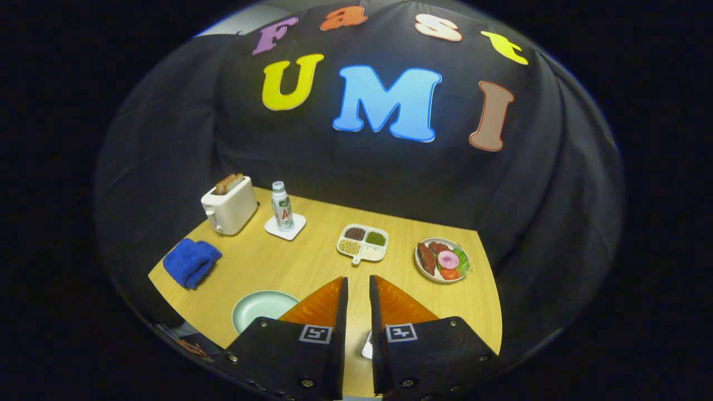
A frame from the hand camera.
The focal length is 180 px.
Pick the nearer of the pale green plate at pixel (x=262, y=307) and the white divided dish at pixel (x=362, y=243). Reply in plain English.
The pale green plate is nearer the lens.

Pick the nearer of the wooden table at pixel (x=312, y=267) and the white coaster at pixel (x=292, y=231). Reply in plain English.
The wooden table is nearer the lens.

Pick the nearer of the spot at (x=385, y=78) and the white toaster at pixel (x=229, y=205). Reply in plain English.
The spot at (x=385, y=78) is nearer the lens.

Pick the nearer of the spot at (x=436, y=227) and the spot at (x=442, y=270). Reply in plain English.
The spot at (x=442, y=270) is nearer the lens.

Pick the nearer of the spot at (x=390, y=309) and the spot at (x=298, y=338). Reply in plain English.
The spot at (x=298, y=338) is nearer the lens.

